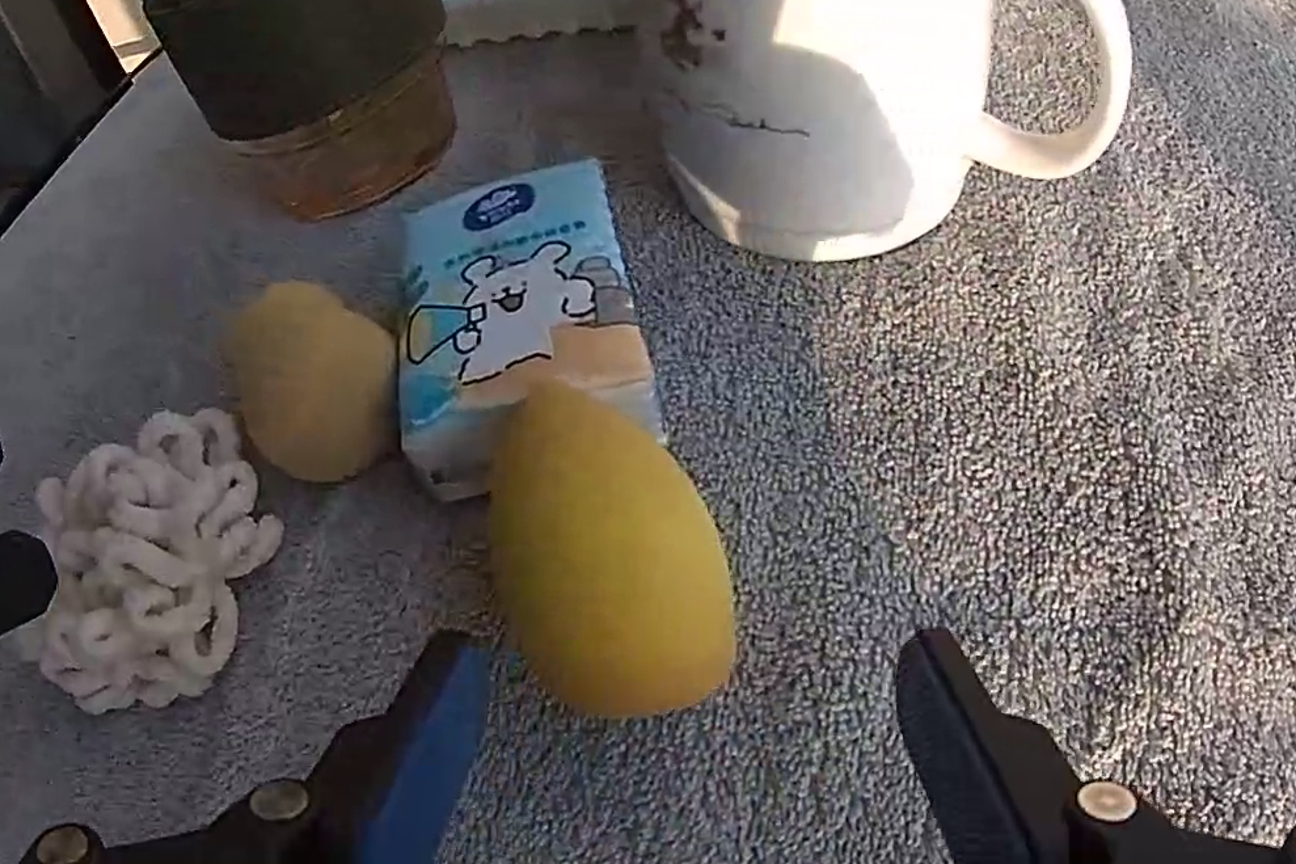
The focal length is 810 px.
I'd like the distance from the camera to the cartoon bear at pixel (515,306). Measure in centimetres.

16.4 centimetres

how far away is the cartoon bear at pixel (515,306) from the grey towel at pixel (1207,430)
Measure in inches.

6.2 inches

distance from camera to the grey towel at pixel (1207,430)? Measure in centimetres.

15.7 centimetres

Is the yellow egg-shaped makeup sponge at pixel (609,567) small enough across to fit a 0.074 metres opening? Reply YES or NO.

YES

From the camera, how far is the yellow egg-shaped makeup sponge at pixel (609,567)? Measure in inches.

4.6 inches

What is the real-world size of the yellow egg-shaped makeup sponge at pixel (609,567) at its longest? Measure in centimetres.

5.7 centimetres

